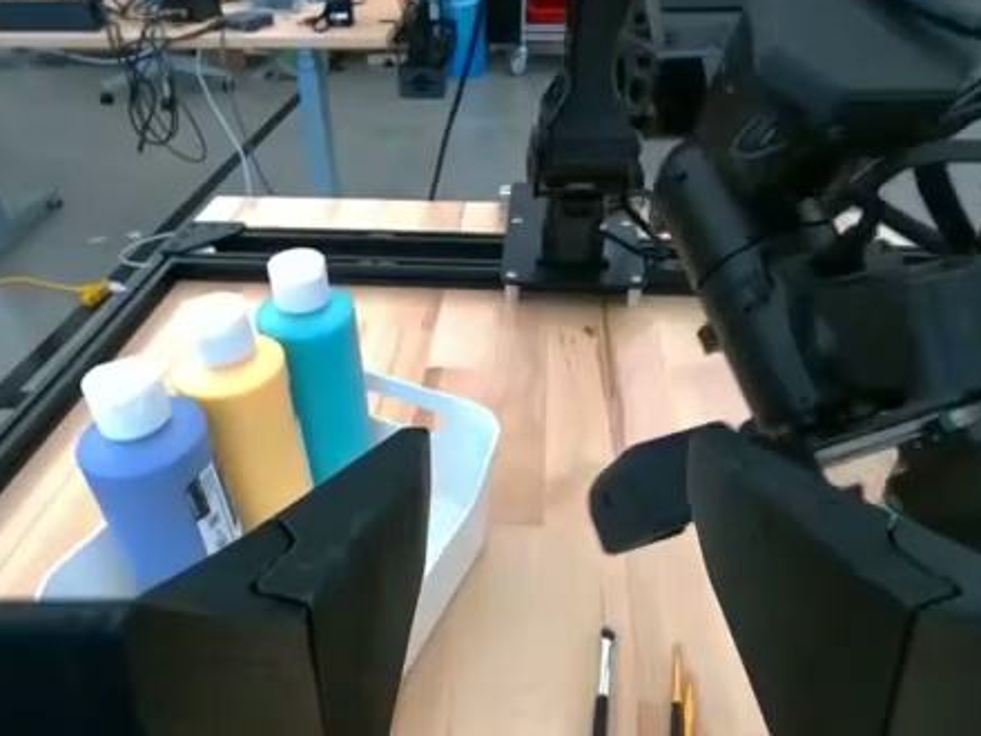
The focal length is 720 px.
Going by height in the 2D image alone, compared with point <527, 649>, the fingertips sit higher.
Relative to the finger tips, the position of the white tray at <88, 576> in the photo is lower.
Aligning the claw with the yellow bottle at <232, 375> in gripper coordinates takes 123 millimetres to the left and 62 millimetres down.
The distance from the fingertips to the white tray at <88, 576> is 289 millimetres.
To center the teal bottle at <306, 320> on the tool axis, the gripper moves 103 millimetres to the left and 54 millimetres down.
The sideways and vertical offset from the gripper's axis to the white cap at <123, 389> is 151 millimetres to the left and 53 millimetres down.
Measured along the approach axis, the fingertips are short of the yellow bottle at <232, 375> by 184 millimetres.
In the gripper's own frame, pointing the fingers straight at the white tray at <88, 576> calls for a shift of 190 millimetres to the left and 147 millimetres down.
